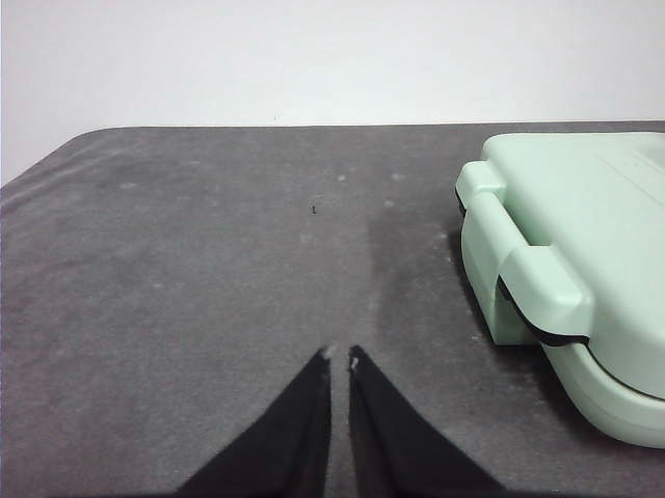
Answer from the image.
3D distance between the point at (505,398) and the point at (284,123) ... 541mm
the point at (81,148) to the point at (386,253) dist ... 469mm
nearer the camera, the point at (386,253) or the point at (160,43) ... the point at (386,253)
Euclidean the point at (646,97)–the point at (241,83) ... 589mm
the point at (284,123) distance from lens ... 699mm
